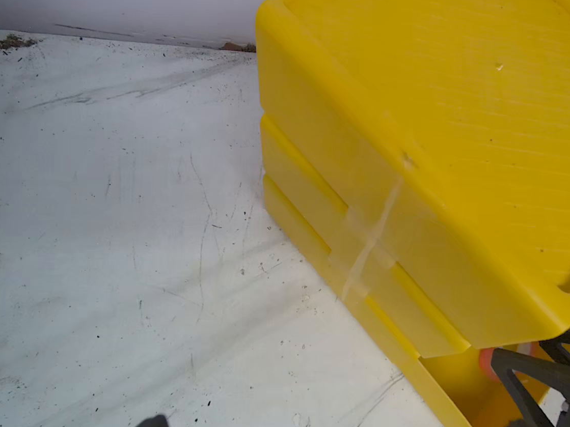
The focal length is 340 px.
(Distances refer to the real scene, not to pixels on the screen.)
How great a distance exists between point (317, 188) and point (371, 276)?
7.2 cm

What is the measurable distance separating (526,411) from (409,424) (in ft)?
0.415

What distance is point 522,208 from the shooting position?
0.147 meters

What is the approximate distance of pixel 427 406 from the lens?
306 millimetres

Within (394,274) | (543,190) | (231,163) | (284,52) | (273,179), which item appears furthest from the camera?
(231,163)

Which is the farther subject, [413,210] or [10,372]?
[10,372]

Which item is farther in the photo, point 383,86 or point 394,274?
point 394,274

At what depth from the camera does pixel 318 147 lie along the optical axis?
20.7cm

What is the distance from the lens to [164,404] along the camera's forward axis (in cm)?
31.0

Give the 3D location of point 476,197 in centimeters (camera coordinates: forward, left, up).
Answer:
(14.8, -8.9, 0.7)

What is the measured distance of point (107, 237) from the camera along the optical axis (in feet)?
1.230

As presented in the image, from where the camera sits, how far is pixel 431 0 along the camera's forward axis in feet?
0.655

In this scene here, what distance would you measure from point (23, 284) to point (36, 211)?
0.228 feet

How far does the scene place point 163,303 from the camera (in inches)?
13.68

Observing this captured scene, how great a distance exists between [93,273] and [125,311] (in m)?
0.048

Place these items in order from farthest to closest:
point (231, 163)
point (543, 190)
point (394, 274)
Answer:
point (231, 163)
point (394, 274)
point (543, 190)

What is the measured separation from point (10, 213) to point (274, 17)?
339 millimetres

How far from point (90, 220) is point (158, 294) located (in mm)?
102

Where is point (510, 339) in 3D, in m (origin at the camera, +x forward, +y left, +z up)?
(0.148, -0.110, -0.058)

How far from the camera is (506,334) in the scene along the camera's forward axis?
5.85 inches

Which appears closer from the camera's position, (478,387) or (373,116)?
(373,116)

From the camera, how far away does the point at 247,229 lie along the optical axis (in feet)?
1.250

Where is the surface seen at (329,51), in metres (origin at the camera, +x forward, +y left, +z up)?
(0.179, -0.024, 0.075)
